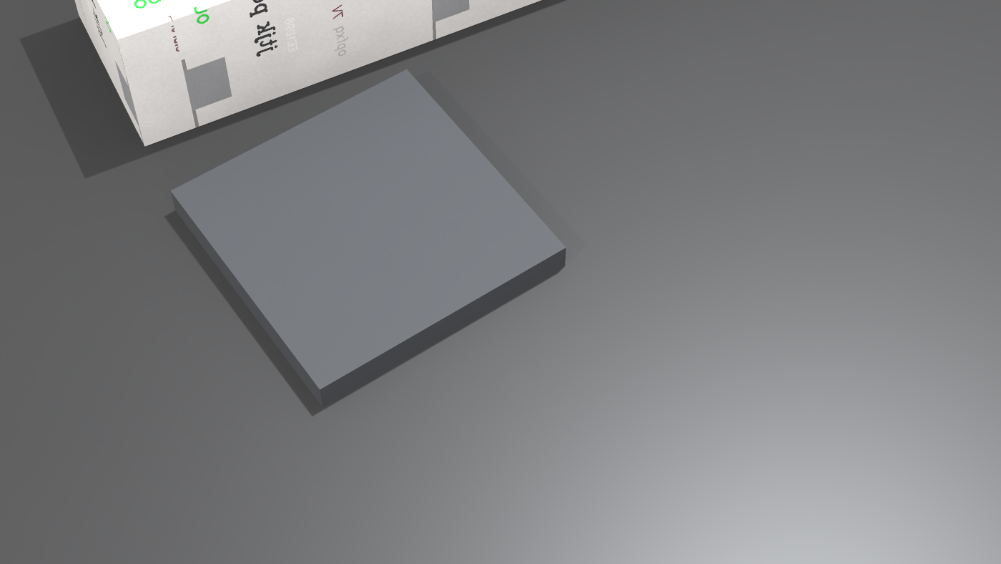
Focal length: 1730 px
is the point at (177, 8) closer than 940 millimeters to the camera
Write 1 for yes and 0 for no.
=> 1
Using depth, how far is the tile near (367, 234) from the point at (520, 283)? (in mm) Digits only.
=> 36
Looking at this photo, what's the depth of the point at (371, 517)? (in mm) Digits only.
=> 357
